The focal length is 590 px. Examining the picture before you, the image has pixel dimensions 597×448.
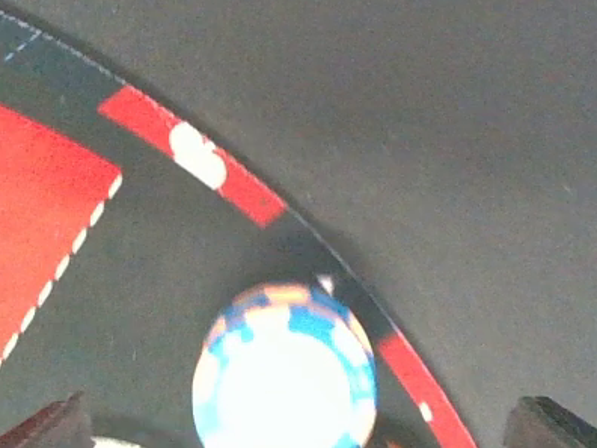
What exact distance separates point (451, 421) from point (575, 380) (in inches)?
1.37

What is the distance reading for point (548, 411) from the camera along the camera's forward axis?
8.6cm

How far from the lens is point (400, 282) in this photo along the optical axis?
5.70 inches

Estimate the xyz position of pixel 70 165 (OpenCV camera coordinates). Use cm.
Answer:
(-5.1, -1.3, 13.0)

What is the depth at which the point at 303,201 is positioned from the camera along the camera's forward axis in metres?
0.139

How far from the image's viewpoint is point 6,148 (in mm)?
128

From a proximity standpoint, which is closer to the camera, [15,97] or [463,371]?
[15,97]

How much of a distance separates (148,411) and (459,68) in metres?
0.110

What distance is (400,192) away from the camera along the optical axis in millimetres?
141

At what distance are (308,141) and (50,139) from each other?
0.190 ft

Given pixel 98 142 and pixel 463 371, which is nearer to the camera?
pixel 98 142

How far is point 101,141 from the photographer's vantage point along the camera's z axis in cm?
13.1

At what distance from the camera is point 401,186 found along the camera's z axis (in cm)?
14.1

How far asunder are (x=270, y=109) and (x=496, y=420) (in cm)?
9.8

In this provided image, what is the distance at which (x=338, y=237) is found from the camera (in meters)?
0.141

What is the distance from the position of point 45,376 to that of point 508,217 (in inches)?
4.63

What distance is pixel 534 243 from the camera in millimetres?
147

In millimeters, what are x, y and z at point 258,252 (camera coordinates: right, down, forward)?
(-9, 7, 138)

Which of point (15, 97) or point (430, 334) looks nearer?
point (15, 97)

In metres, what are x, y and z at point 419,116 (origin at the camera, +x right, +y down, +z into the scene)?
(0.028, -0.025, 0.139)

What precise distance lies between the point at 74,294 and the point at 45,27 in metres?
0.060
